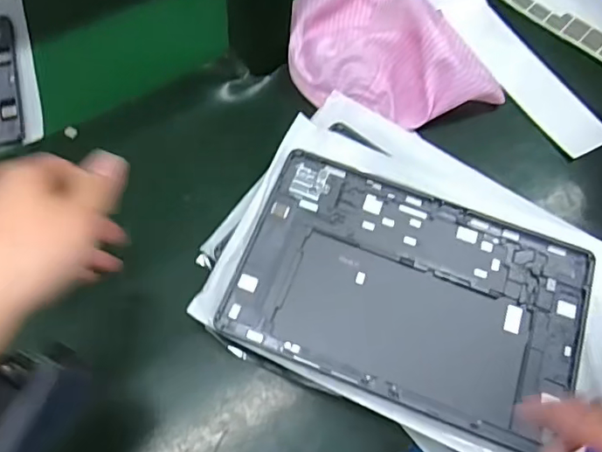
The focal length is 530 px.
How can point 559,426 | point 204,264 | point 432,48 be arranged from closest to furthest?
point 559,426 < point 204,264 < point 432,48

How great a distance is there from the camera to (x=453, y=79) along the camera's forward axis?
49.6cm

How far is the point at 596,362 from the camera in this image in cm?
40.8

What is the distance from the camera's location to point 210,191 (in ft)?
1.559

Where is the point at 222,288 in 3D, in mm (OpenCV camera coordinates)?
(-60, 48, 399)

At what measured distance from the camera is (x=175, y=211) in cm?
46.1

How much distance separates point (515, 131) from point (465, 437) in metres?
0.309

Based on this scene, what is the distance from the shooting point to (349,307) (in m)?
0.403

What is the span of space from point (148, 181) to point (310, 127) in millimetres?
153

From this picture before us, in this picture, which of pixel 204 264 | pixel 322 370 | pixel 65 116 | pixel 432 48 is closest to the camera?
pixel 322 370

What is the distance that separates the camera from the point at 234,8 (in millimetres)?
482

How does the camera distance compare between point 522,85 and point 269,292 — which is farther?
point 522,85

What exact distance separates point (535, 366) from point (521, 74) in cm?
33.6

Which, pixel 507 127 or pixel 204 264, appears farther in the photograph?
pixel 507 127

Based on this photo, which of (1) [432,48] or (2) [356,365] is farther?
(1) [432,48]

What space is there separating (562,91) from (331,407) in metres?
0.397

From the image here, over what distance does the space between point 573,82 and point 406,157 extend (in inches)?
9.48

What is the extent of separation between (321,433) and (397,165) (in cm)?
22.9

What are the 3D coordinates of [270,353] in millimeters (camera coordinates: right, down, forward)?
(-22, 93, 384)

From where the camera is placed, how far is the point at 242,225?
42.4 centimetres

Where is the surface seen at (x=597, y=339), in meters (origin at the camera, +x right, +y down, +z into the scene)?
(0.225, 0.087, 0.416)

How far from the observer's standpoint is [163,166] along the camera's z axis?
0.486 m

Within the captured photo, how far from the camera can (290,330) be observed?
15.48 inches
